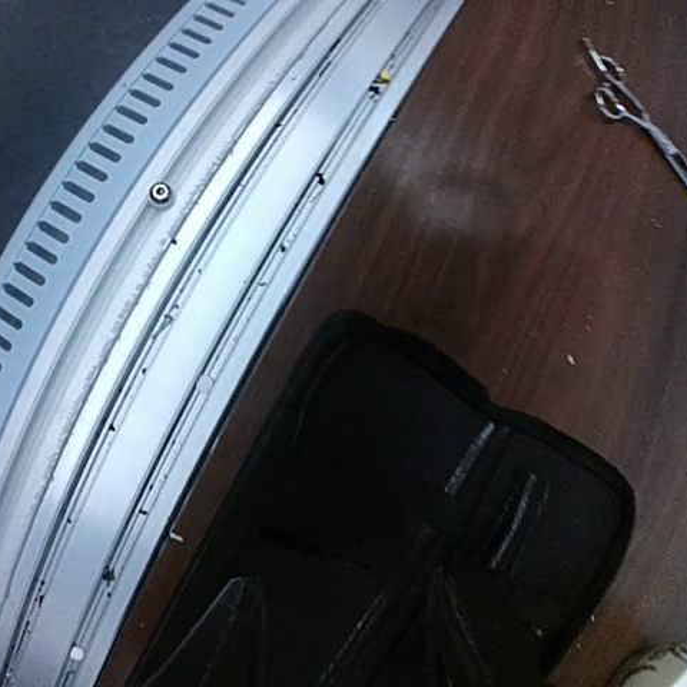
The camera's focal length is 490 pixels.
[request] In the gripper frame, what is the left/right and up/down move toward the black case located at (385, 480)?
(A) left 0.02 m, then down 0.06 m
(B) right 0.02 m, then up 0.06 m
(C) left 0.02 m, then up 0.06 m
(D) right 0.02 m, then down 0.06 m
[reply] D
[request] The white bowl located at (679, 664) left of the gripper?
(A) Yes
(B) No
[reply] B
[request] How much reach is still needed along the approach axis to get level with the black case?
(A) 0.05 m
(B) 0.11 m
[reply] B
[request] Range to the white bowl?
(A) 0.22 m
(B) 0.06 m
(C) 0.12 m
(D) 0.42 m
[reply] A
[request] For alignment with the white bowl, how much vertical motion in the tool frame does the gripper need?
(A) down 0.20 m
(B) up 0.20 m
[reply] A
